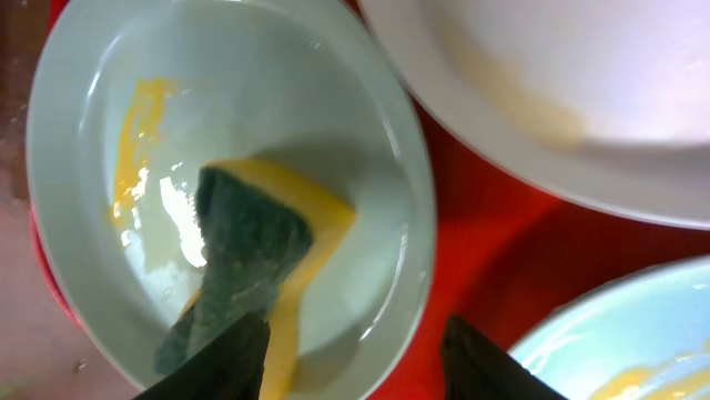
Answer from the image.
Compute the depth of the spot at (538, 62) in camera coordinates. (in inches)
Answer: Seen from the camera, the spot at (538, 62) lies at a depth of 4.1 inches.
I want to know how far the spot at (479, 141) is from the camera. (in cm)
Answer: In camera coordinates, the spot at (479, 141) has a depth of 10.0 centimetres.
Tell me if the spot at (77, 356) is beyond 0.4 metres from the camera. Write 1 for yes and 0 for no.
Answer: 0
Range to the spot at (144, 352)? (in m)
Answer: The spot at (144, 352) appears at a camera distance of 0.173 metres.
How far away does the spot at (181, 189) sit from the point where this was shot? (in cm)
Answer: The z-distance from the camera to the spot at (181, 189) is 16.4 centimetres.
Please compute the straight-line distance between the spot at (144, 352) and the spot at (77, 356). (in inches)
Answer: The distance of the spot at (144, 352) from the spot at (77, 356) is about 3.5 inches.
